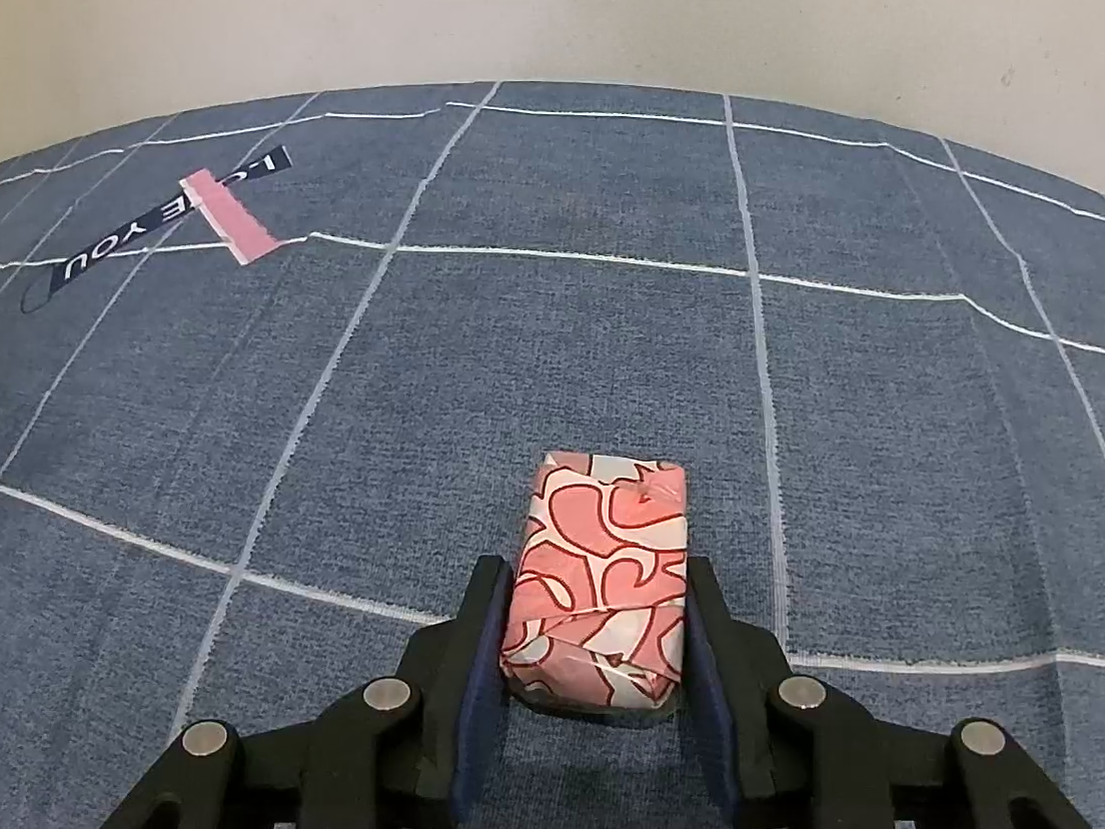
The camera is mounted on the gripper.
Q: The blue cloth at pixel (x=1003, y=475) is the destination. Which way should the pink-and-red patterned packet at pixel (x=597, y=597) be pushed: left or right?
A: right
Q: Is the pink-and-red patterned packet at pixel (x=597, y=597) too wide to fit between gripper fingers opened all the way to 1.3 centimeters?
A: yes
